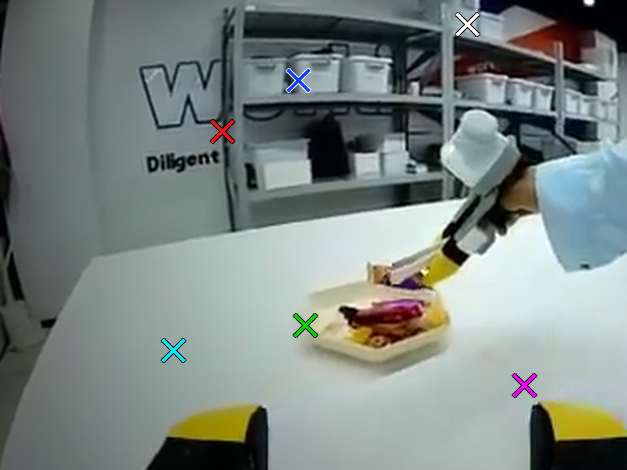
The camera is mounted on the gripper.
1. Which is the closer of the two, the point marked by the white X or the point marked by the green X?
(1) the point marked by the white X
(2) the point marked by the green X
2
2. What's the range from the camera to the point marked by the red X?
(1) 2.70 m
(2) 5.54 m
1
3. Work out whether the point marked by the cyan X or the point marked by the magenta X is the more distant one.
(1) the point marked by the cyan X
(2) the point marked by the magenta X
1
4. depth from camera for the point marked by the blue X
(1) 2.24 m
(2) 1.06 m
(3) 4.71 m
1
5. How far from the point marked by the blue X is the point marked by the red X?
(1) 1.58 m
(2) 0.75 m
2
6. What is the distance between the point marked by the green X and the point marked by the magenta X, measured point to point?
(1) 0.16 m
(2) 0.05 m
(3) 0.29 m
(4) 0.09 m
3
